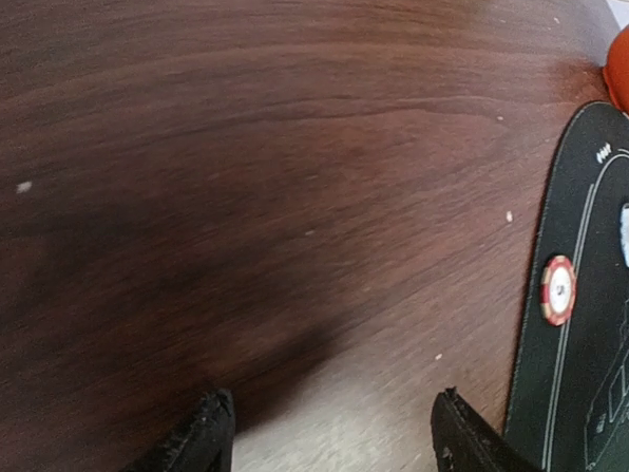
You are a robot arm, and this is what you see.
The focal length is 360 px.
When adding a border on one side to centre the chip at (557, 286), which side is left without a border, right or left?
left
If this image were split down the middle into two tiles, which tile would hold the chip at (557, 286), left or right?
right
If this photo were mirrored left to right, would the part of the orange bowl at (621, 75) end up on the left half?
yes
